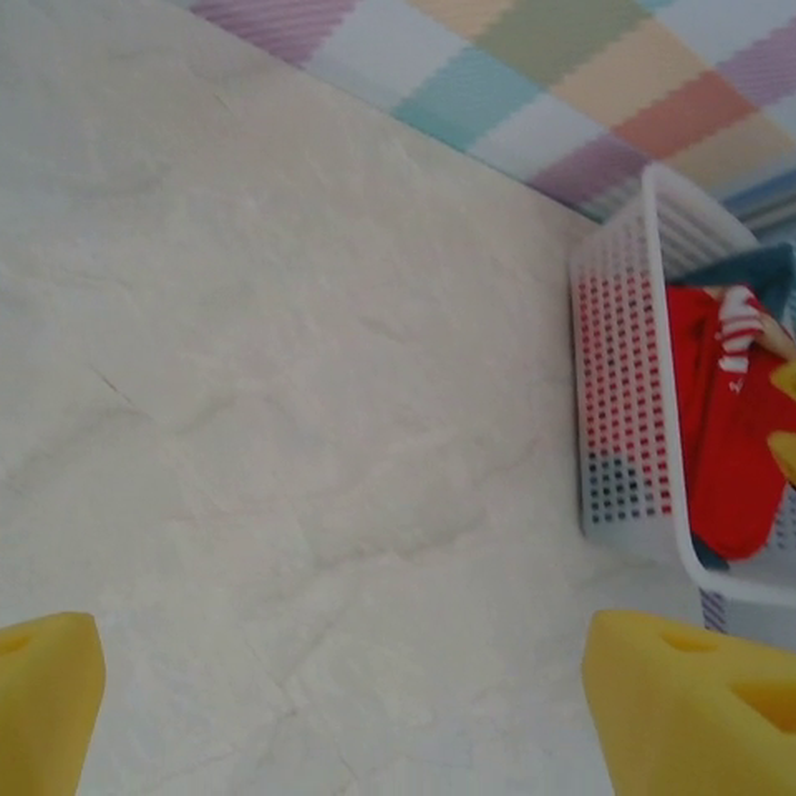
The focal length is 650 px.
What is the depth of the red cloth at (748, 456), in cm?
55.1
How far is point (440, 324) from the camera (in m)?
0.492
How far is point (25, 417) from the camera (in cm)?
30.2
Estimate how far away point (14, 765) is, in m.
0.070
